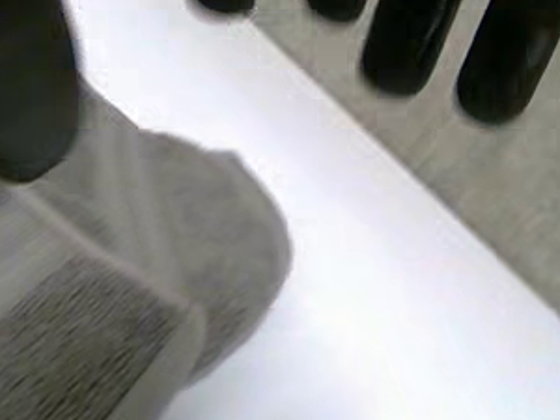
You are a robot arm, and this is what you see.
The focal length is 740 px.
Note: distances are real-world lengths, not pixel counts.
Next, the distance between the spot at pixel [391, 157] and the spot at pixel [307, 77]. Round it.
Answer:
Approximately 5 inches
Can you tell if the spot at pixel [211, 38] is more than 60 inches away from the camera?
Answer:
Nope
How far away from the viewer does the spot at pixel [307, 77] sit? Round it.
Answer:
Approximately 29 inches
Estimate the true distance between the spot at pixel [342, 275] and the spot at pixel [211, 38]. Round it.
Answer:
Approximately 12 inches
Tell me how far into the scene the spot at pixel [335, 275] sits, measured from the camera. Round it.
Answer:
Approximately 17 inches
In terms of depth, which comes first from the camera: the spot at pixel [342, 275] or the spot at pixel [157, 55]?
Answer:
The spot at pixel [342, 275]
